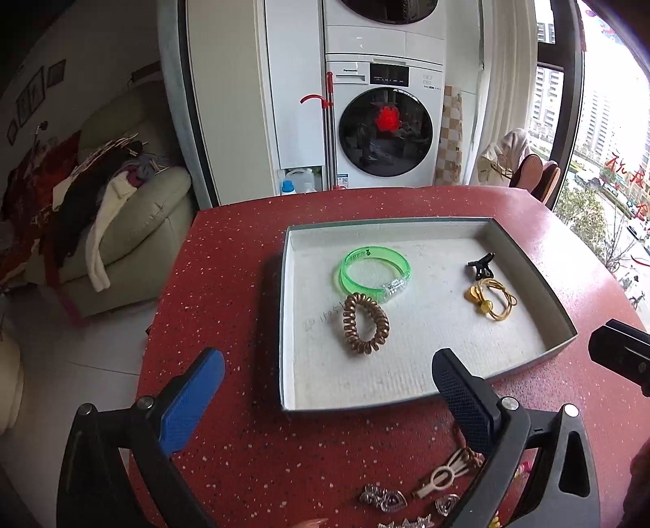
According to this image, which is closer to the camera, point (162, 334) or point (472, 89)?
point (162, 334)

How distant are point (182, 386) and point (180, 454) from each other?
144 millimetres

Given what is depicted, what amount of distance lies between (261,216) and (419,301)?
10.70 inches

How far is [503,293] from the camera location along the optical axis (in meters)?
0.231

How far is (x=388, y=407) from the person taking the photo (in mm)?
172

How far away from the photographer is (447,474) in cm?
12.3

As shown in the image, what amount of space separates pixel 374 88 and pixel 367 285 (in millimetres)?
1110

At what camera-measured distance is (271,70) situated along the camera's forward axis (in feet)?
2.739

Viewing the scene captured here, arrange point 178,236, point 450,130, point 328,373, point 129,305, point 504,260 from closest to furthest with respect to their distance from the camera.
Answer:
1. point 328,373
2. point 504,260
3. point 178,236
4. point 129,305
5. point 450,130

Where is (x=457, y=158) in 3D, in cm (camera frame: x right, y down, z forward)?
(75.3, -69.5, 119.9)

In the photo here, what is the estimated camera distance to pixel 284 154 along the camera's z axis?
1.164 meters

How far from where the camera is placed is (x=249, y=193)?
979 mm

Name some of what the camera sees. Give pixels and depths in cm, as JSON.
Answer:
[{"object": "grey tray", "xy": [525, 262], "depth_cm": 23.9}]

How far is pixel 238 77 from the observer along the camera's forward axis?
627 millimetres

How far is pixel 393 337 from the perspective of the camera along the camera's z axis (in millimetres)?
214

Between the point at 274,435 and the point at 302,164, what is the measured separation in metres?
1.274

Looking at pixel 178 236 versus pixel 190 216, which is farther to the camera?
pixel 190 216

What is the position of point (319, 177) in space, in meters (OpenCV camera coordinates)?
(-0.044, -0.540, 1.274)
